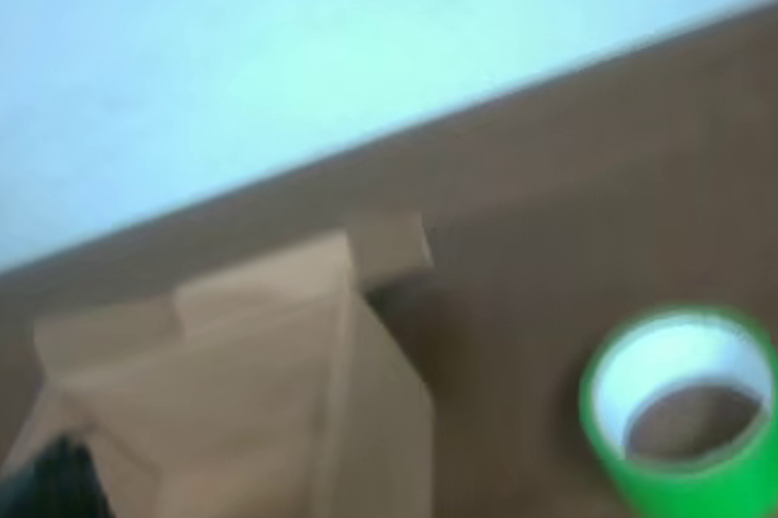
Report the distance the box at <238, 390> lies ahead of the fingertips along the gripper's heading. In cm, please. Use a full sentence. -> The forward distance from the fingertips along the approach axis to the box at <238, 390> is 28.4 cm.
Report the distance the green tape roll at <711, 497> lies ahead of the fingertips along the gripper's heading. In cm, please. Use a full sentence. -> The forward distance from the fingertips along the approach axis to the green tape roll at <711, 497> is 16.6 cm.
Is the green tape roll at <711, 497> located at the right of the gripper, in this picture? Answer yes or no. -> yes
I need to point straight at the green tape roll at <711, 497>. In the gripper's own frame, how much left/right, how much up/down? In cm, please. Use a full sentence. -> Aligning the claw with the green tape roll at <711, 497> in gripper coordinates takes 8.7 cm right and 17.1 cm down.
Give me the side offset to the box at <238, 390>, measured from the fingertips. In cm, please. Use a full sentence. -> The lateral move that lines the hand up with the box at <238, 390> is 14.5 cm left.
